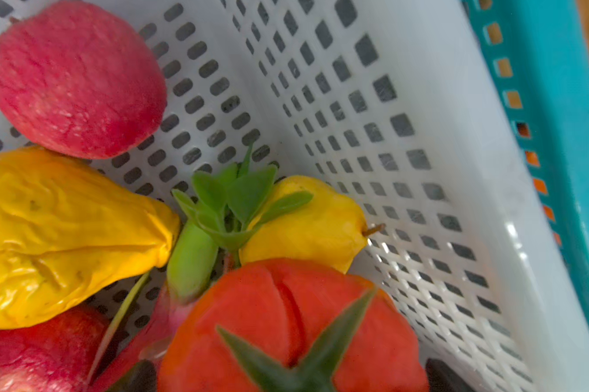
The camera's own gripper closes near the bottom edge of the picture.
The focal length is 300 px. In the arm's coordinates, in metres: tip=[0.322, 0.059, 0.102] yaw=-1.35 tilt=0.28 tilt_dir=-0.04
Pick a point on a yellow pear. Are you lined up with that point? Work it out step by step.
Yellow pear: pixel (35, 236)
Going straight down, the gripper lands at: (285, 377)
Offset right in the picture ≈ -0.086 m
Offset up in the picture ≈ 0.039 m
Picture right, in the arm's axes = (cos(yaw), sin(yaw)) = (cos(-1.35), sin(-1.35)) = (0.219, -0.976)
Picture up, in the arm's axes = (-sin(yaw), cos(yaw)) = (0.976, 0.219)
Move = offset right × picture right + offset up × picture up = -0.086 × (0.219, -0.976) + 0.039 × (0.976, 0.219) = (0.019, 0.092) m
Goal = tip + move = (0.322, 0.059) + (0.019, 0.092) = (0.341, 0.151) m
Length of the move = √(0.019² + 0.092²) = 0.094 m
Lined up (within 0.02 m)? 0.094 ≥ 0.02, so no
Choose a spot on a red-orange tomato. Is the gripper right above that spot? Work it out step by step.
Red-orange tomato: pixel (250, 319)
Going straight down, the gripper lands at: (285, 377)
Offset right in the picture ≈ -0.009 m
Offset up in the picture ≈ 0.029 m
Picture right, in the arm's axes = (cos(yaw), sin(yaw)) = (cos(-1.35), sin(-1.35)) = (0.219, -0.976)
Picture up, in the arm's axes = (-sin(yaw), cos(yaw)) = (0.976, 0.219)
Move = offset right × picture right + offset up × picture up = -0.009 × (0.219, -0.976) + 0.029 × (0.976, 0.219) = (0.026, 0.015) m
Goal = tip + move = (0.322, 0.059) + (0.026, 0.015) = (0.348, 0.074) m
Length of the move = √(0.026² + 0.015²) = 0.030 m
Lined up (within 0.02 m)? 0.030 ≥ 0.02, so no
